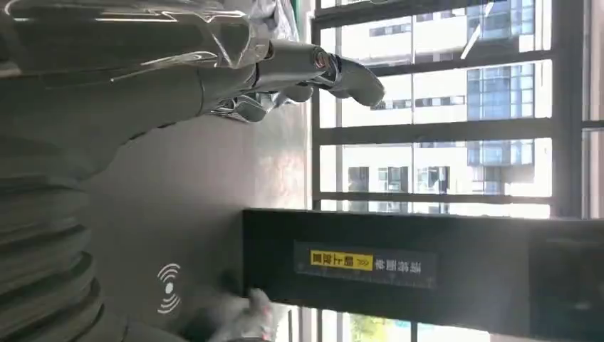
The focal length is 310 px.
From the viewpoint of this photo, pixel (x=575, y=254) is 13.8 inches away.
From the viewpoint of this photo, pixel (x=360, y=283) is 17.0 inches away.
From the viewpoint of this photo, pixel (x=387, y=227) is 16.8 inches away.
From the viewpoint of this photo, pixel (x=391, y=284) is 16.4 inches away.
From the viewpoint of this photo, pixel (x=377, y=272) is 16.7 inches away.
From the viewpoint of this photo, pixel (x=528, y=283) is 14.3 inches away.
